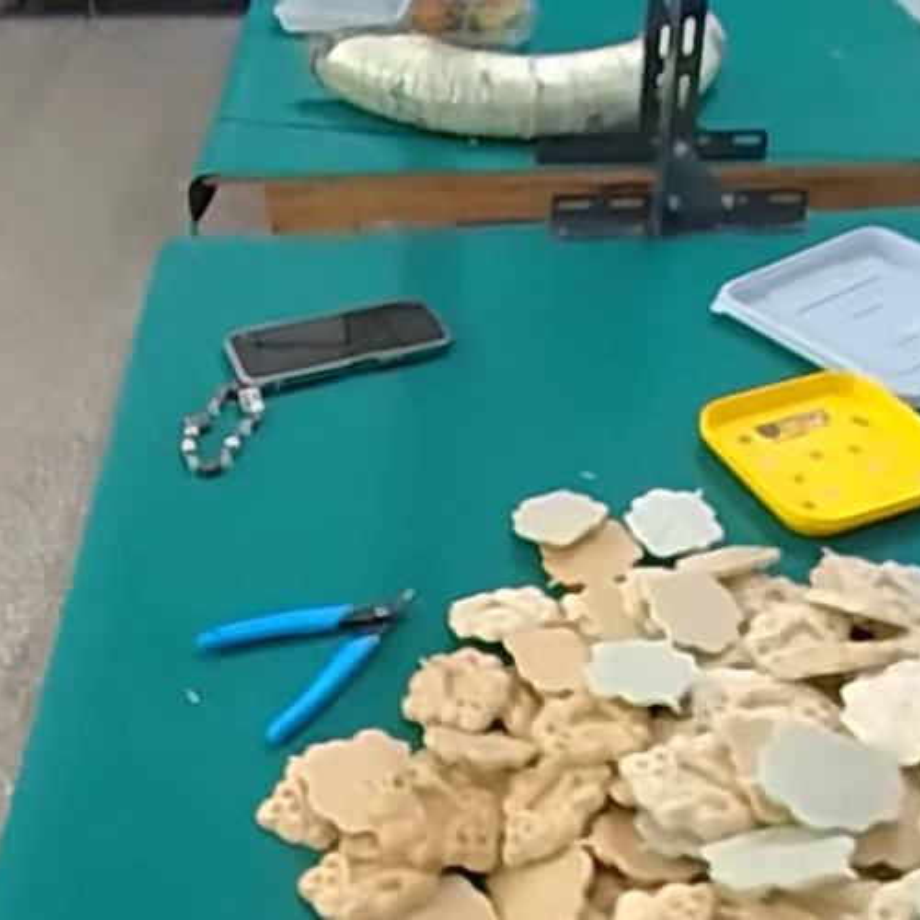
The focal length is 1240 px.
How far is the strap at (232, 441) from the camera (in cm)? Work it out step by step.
Opposite edges: (249, 386), (193, 475)
Real span across the line of sight ≈ 7.7 cm
Span in pixels = √((249 - 193)² + (475 - 386)²) = 105 px
Depth = focal length · real span / span in pixels = 1240 · 7.7 / 105 = 90.9 cm
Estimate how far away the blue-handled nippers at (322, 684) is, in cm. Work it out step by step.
Opposite edges: (197, 647), (412, 591)
Real span across the line of sight ≈ 12.9 cm
Span in pixels = √((412 - 197)² + (647 - 591)²) = 222 px
Depth = focal length · real span / span in pixels = 1240 · 12.9 / 222 = 72.1 cm
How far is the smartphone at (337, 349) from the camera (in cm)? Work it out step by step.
Opposite edges: (228, 365), (443, 322)
Real span across the line of sight ≈ 17.2 cm
Span in pixels = √((443 - 228)² + (365 - 322)²) = 219 px
Depth = focal length · real span / span in pixels = 1240 · 17.2 / 219 = 97.4 cm
